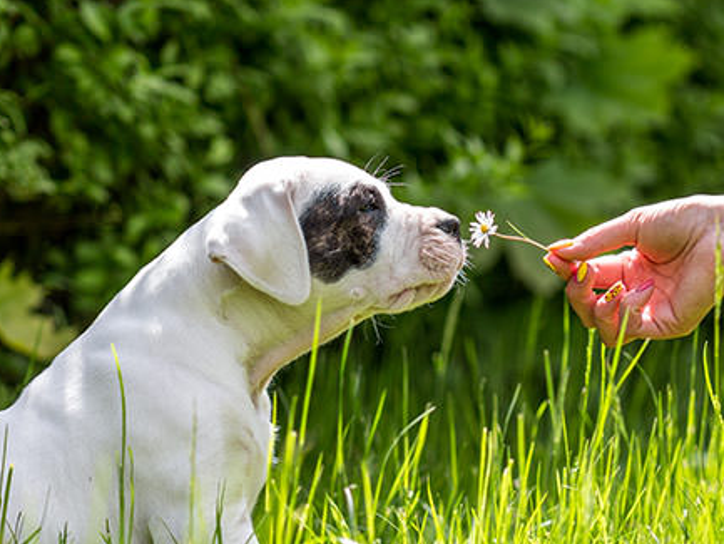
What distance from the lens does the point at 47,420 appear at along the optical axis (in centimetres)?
229

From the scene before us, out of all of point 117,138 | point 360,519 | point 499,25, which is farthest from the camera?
point 499,25

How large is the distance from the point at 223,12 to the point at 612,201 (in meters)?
1.79

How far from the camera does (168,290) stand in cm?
237

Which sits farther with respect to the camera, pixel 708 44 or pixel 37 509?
pixel 708 44

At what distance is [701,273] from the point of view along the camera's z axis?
2.55 m

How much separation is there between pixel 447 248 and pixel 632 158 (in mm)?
2797

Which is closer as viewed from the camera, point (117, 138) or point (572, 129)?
point (117, 138)

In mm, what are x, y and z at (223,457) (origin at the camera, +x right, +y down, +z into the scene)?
(-259, 347, 2235)

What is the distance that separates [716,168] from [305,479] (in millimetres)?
3218

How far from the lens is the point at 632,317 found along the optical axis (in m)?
2.63

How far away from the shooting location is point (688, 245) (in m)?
2.61

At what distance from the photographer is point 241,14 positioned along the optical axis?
3.81 m

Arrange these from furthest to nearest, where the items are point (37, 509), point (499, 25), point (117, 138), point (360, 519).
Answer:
point (499, 25) → point (117, 138) → point (360, 519) → point (37, 509)

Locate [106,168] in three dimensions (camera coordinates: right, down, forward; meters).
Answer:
(-0.78, -0.32, 3.69)

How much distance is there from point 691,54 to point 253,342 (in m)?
3.47

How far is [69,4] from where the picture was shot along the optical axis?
11.8ft

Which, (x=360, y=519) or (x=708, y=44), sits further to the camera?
(x=708, y=44)

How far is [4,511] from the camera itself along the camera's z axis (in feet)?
6.96

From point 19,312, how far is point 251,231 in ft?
5.20

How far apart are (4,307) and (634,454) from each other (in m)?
1.95

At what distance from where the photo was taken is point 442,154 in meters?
4.72

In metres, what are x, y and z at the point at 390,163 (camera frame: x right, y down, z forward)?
(0.10, -0.40, 4.36)
